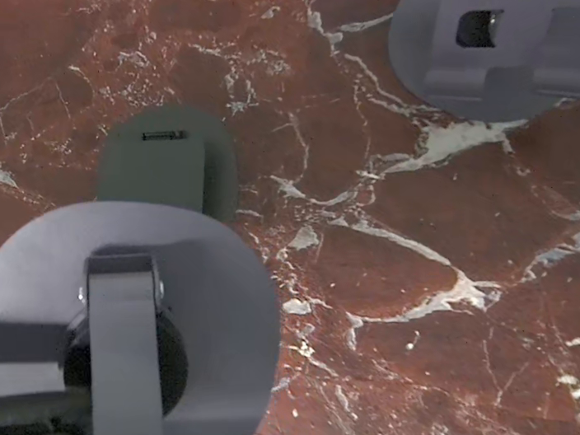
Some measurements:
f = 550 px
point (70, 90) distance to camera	32.0 cm
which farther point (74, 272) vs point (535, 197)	Point (535, 197)
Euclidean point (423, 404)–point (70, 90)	24.7 cm
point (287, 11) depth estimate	30.9 cm
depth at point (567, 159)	28.2 cm
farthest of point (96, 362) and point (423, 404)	Point (423, 404)
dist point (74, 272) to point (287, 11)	21.4 cm
